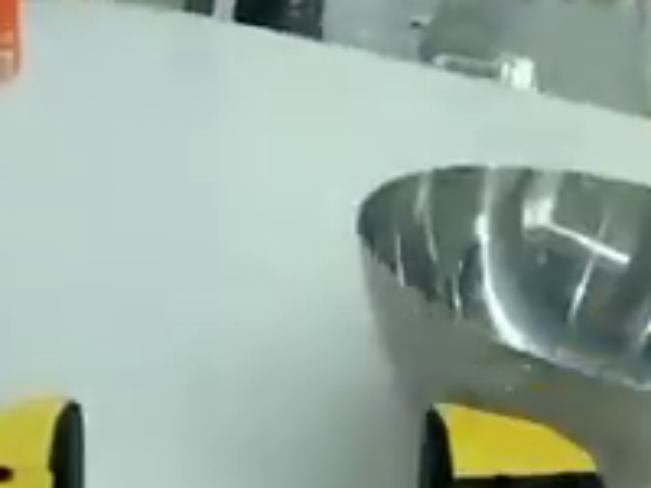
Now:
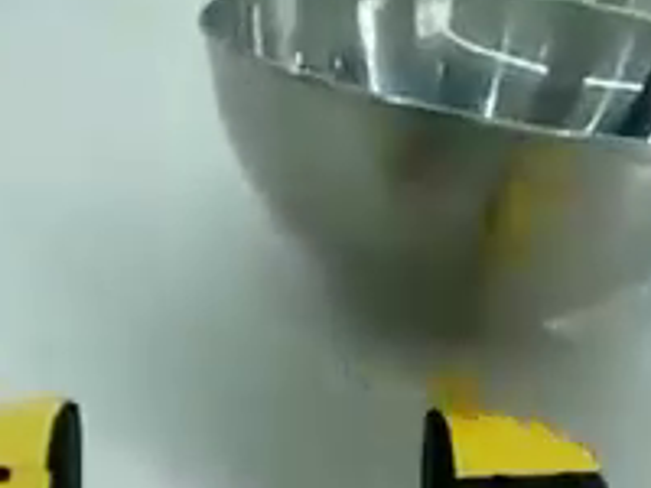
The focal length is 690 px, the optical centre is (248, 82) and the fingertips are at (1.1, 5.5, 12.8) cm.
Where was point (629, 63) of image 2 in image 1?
out of view
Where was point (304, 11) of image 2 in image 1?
[436, 201]
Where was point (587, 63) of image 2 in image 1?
out of view
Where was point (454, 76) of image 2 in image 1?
[553, 267]
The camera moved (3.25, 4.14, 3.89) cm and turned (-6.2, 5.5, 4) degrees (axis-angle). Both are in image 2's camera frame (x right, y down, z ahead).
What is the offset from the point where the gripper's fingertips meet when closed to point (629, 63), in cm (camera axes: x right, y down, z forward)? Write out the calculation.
In image 1: out of view, so can't triangulate
Depth ≈ 22.5 cm
Right of the camera ≈ 13.9 cm
Down from the camera ≈ -0.7 cm
Offset = (right, down, depth) - fingertips = (13.9, -0.7, 22.5) - (1.1, 5.5, 12.8) = (12.8, -6.2, 9.7) cm
Between the fingers? no
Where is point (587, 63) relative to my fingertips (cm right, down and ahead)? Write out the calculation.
In image 1: out of view, so can't triangulate
Depth ≈ 23.5 cm
Right of the camera ≈ 12.6 cm
Down from the camera ≈ -0.7 cm
Offset = (right, down, depth) - fingertips = (12.6, -0.7, 23.5) - (1.1, 5.5, 12.8) = (11.5, -6.2, 10.7) cm
Between the fingers? no
